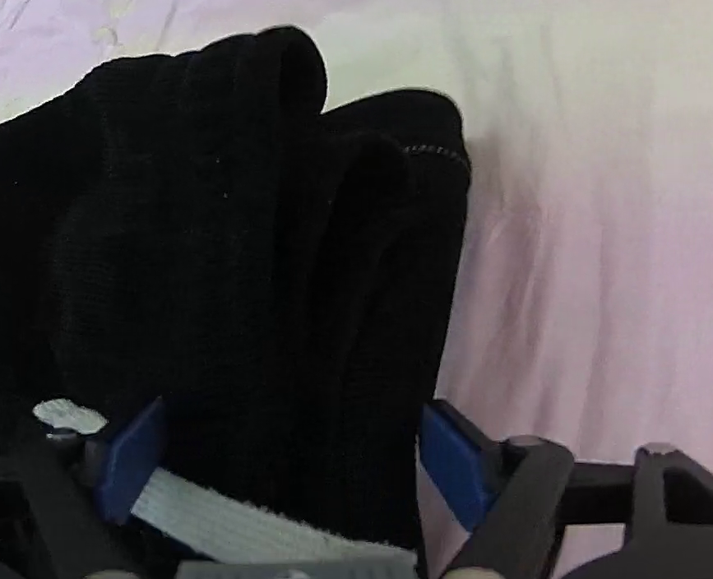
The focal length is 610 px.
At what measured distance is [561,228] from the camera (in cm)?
22.6

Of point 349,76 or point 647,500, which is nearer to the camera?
point 647,500

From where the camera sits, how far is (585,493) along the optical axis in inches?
3.56

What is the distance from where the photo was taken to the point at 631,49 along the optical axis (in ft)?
0.792

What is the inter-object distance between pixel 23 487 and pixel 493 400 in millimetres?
166

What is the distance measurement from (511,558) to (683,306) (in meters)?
0.163

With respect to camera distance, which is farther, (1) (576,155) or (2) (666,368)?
(1) (576,155)

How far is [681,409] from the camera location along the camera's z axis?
18.2 cm

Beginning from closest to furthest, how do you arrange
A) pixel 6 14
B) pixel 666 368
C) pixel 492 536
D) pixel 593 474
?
pixel 492 536, pixel 593 474, pixel 666 368, pixel 6 14

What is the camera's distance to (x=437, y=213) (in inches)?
6.99

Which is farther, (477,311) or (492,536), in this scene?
(477,311)

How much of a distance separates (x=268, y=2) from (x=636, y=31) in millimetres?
228

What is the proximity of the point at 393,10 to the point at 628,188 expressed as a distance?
168mm

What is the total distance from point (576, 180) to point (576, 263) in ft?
0.119

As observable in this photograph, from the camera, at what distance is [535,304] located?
21.8cm

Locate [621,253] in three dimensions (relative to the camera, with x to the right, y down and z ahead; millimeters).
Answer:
(98, -12, 211)

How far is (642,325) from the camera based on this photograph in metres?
0.198

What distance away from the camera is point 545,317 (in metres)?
0.215

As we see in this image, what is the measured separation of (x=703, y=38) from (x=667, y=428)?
172 mm

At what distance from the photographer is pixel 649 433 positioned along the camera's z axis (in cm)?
18.4

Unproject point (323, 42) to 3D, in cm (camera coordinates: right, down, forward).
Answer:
(-1.7, -13.7, 32.2)

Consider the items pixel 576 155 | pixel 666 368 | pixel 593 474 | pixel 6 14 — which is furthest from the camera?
pixel 6 14

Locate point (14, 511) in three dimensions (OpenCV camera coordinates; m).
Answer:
(-0.051, 0.035, 0.079)
